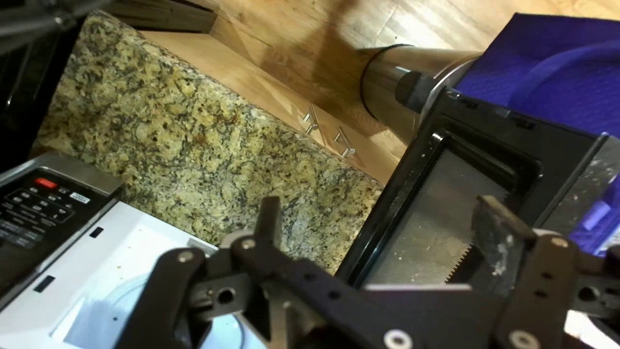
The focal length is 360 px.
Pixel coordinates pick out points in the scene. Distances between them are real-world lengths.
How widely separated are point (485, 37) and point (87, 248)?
4.640 ft

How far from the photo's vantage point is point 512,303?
0.08 m

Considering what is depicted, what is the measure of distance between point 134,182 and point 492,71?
63.8 centimetres

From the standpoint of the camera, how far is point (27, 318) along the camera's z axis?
0.29 meters

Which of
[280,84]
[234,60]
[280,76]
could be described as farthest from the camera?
[280,76]

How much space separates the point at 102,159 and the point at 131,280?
0.21 m

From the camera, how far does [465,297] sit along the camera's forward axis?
94 mm

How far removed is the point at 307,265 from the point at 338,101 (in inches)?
51.47

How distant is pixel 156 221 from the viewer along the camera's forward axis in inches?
20.88

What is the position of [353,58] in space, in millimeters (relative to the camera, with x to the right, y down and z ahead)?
(152, -431, 1315)

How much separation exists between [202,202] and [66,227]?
195 millimetres

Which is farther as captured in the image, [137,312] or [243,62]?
[243,62]

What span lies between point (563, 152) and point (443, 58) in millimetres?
591

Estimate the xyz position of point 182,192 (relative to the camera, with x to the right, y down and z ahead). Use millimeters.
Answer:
(-200, 26, 548)

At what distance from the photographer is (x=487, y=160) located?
1.176 ft

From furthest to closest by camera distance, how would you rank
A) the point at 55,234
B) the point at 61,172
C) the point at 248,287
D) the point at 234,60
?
the point at 234,60, the point at 61,172, the point at 55,234, the point at 248,287

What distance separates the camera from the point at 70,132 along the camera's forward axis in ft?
1.65

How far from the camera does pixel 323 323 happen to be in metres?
0.08

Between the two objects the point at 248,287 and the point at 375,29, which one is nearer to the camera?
the point at 248,287

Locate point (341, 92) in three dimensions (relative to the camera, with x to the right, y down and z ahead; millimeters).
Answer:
(112, -314, 1353)

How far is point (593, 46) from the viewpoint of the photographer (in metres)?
0.50

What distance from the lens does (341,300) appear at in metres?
0.08

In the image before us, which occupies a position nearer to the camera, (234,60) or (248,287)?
(248,287)
